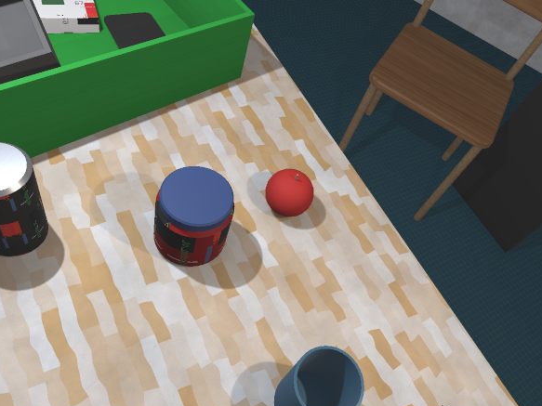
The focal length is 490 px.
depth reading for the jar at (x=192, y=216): 20.9 inches
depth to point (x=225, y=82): 31.0 inches
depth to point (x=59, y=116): 24.3 inches
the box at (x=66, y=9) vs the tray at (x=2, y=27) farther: the box
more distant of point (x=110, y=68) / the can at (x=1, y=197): point (x=110, y=68)
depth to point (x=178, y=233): 21.1 inches
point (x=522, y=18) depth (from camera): 98.2 inches
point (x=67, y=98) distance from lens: 23.7 inches
